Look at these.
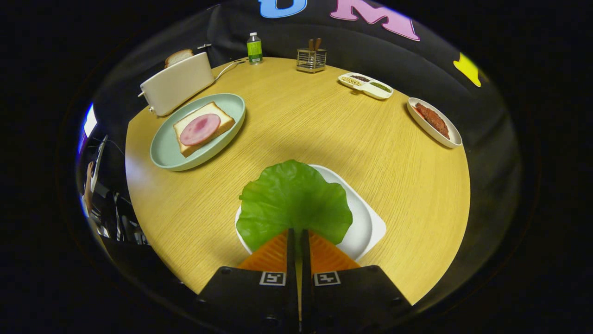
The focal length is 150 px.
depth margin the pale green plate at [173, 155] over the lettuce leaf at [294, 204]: 5.7 cm
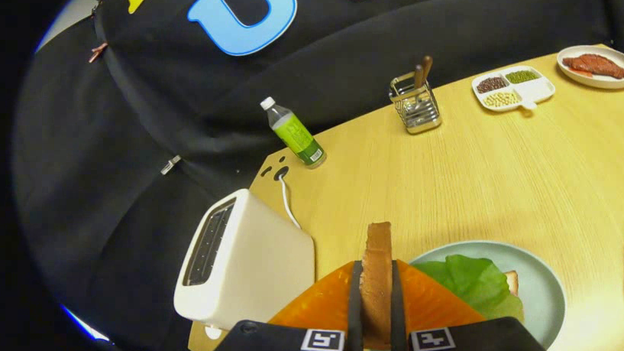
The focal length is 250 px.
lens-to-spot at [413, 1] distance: 41.5 cm
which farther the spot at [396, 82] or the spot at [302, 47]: the spot at [302, 47]
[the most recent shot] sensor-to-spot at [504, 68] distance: 41.1 cm
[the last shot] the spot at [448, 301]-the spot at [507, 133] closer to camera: the spot at [448, 301]
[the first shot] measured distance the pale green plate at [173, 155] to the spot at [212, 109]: 12.7 cm
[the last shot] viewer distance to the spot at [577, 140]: 19.8 cm
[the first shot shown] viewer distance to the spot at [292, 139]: 24.9 cm
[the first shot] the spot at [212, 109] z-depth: 23.9 cm
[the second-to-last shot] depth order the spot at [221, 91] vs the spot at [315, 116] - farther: the spot at [221, 91]
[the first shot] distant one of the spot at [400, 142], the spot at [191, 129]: the spot at [400, 142]
